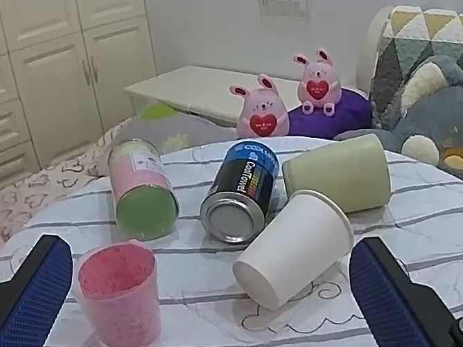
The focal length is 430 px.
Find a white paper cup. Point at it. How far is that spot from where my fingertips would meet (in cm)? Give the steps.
Where the fingertips would meet: pixel (212, 248), depth ≈ 12.9 cm
White paper cup: pixel (310, 233), depth ≈ 33.4 cm
Forward = object depth − fingertip depth = 33.4 − 12.9 = 20.5 cm
Right of the fingertips ≈ 8.2 cm
Down from the fingertips ≈ 4.7 cm
Total distance = √(forward² + right² + down²) = √(20.5² + 8.2² + 4.7²) = 22.6 cm
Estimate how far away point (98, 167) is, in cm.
157.8
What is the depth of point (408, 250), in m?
0.363
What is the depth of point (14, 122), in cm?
194.4
